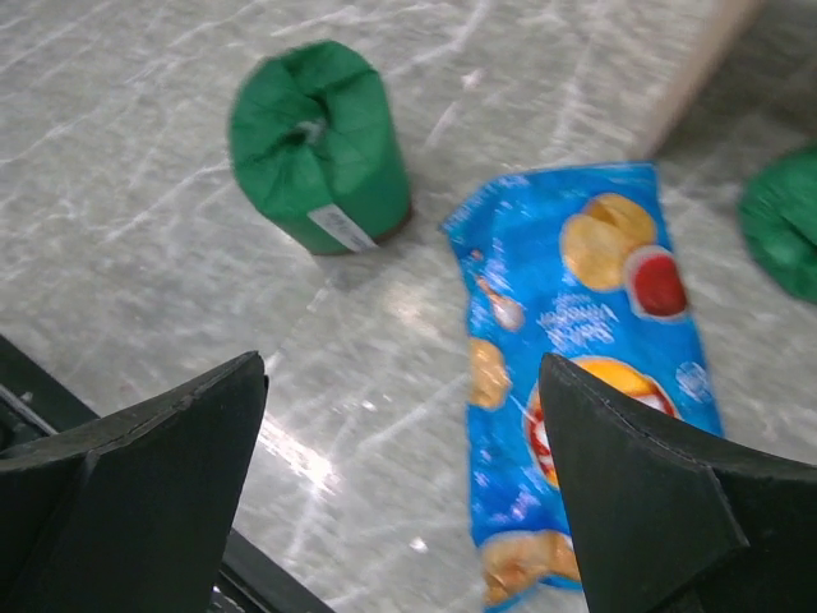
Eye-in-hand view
- If the green-wrapped paper towel roll were moved across to the opposite side of the gripper, which way would it go in the image, left or right?
- Right.
- In the camera view, is neither 'the gripper is right of the green-wrapped paper towel roll' nor 'the green-wrapped paper towel roll is left of the gripper' false?
- Yes.
